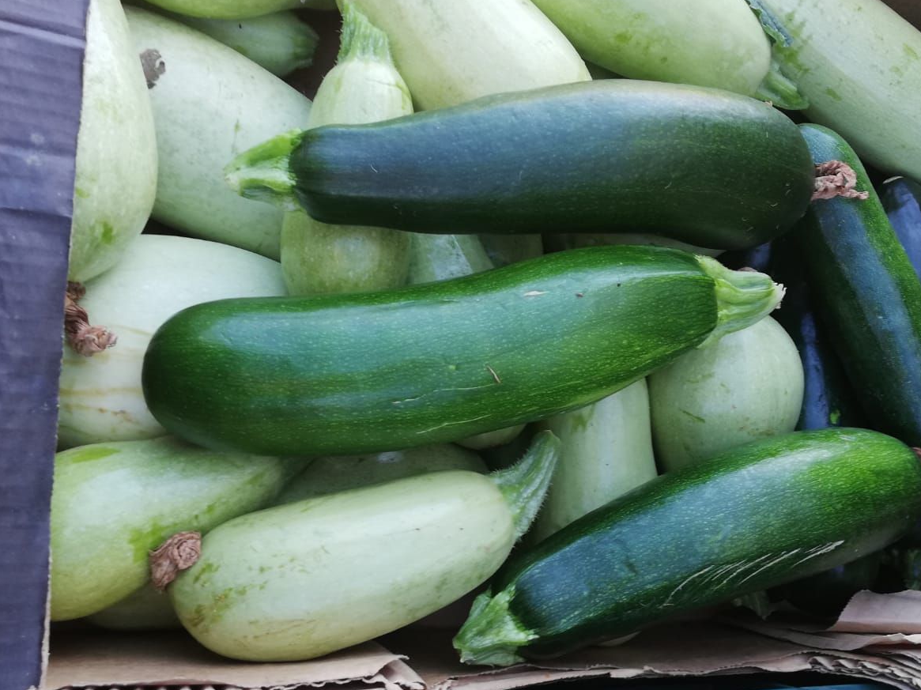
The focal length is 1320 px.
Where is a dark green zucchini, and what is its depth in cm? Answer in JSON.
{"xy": [437, 353], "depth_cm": 43.9}
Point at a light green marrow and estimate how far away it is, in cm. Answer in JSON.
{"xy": [356, 562], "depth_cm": 44.5}
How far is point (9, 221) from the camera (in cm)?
39.4
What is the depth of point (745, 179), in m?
0.476
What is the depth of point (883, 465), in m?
0.491
